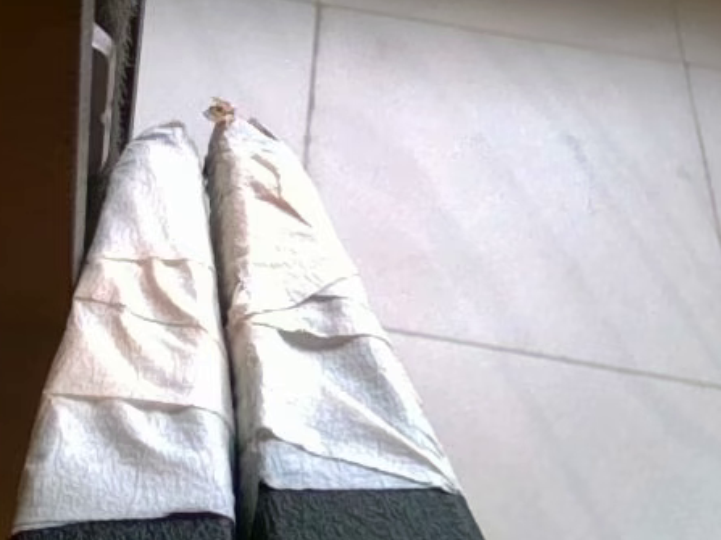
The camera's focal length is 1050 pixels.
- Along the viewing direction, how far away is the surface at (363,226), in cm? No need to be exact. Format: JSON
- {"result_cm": 150}
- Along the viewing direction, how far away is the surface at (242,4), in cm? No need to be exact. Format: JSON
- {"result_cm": 169}
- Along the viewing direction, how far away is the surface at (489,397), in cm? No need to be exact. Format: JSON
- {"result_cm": 141}
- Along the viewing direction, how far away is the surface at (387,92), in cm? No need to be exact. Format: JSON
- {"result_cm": 166}
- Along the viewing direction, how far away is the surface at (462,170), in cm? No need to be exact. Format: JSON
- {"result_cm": 161}
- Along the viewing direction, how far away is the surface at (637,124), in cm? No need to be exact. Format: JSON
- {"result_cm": 176}
